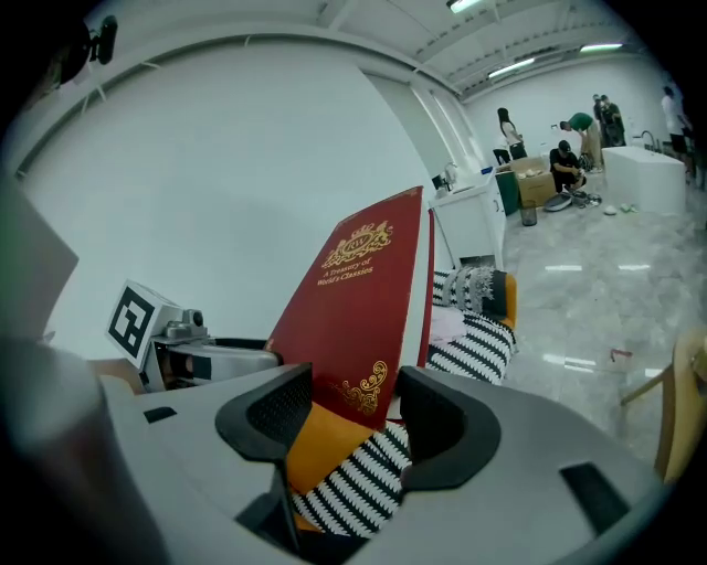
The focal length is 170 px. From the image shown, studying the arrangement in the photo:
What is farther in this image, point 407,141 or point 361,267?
point 407,141

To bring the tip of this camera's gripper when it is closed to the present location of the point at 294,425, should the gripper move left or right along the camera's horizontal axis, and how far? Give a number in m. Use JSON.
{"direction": "left", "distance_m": 0.025}

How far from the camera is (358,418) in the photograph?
77 millimetres

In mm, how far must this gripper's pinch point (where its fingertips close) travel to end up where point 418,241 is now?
105

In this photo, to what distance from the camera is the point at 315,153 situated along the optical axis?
2.519ft

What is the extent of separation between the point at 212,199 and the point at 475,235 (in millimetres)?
1776

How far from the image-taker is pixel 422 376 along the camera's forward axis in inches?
2.81

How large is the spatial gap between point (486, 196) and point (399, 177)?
0.69 meters

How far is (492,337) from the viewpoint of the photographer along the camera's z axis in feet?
1.85

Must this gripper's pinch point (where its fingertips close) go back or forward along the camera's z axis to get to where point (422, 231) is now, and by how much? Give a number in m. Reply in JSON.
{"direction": "forward", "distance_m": 0.023}

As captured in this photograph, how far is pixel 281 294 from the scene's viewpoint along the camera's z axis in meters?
0.71

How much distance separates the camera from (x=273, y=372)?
0.242 ft

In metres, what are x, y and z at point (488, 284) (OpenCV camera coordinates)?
(0.560, -0.008, 0.592)

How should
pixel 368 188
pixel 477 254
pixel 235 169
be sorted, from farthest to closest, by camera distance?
pixel 477 254, pixel 368 188, pixel 235 169

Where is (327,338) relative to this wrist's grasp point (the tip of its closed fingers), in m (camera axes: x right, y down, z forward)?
(-0.012, -0.017, 0.006)

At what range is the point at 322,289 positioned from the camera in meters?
0.14

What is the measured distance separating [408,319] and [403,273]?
33mm

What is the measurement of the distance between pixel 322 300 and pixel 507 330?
818 millimetres

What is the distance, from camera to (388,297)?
4.22 inches

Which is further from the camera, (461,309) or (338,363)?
(461,309)

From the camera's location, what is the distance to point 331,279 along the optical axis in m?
0.14

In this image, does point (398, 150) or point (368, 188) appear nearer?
point (368, 188)

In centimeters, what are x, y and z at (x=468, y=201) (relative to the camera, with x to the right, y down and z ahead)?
(89.4, -66.6, 108.3)

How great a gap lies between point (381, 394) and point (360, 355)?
0.03 metres

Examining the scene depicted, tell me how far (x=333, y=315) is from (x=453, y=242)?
1652mm

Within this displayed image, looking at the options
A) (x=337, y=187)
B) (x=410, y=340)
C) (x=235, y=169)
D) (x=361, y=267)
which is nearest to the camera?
(x=410, y=340)

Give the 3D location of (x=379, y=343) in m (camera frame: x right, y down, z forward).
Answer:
(0.014, 0.034, 0.095)
